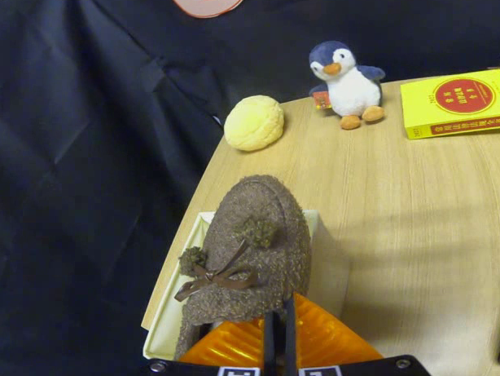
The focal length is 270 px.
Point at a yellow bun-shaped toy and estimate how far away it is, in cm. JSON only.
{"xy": [254, 125], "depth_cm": 62.8}
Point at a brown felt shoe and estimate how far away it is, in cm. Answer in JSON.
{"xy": [250, 265], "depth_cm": 14.2}
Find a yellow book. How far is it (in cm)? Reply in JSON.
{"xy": [467, 102], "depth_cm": 40.4}
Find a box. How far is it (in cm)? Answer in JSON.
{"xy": [330, 265], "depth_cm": 29.9}
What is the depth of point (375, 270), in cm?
37.1
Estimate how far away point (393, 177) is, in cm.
45.6
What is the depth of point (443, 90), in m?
0.461
